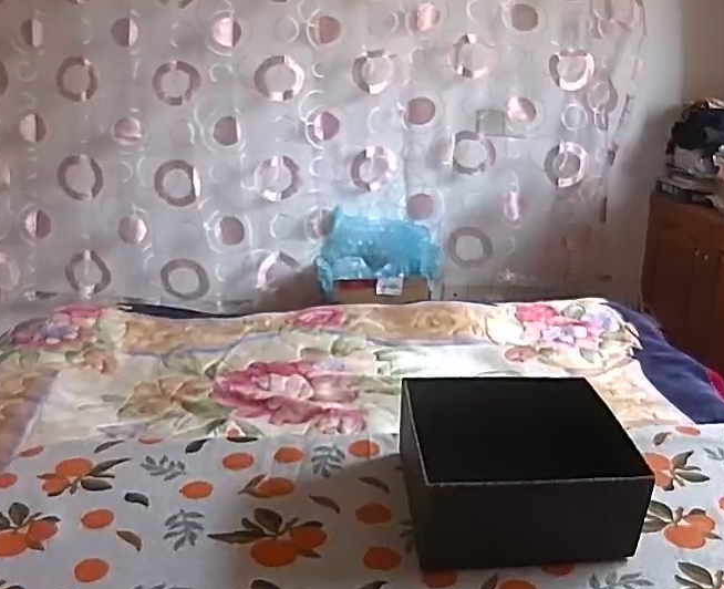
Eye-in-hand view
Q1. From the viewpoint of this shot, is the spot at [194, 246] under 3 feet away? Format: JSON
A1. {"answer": false}

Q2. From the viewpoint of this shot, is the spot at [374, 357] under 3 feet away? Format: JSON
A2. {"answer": false}

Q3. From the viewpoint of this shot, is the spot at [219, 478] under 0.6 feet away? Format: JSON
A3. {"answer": false}

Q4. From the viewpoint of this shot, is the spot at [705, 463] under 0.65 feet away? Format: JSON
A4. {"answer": false}

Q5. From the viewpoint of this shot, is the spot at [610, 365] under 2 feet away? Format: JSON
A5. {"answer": false}

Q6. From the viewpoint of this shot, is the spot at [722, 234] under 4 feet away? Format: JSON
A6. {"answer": false}

